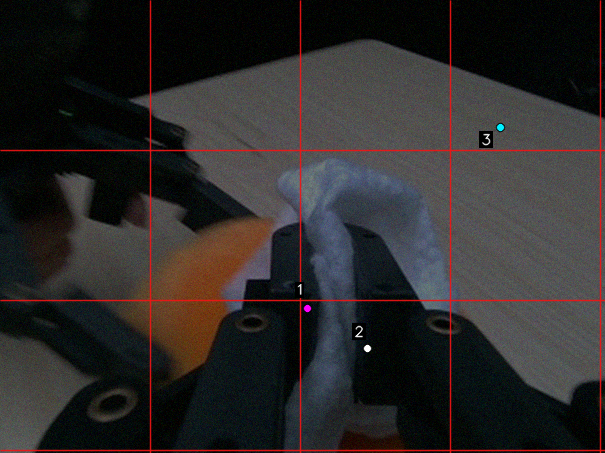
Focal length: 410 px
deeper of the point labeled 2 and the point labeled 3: the point labeled 3
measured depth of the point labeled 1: 0.074 m
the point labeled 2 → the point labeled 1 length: 0.013 m
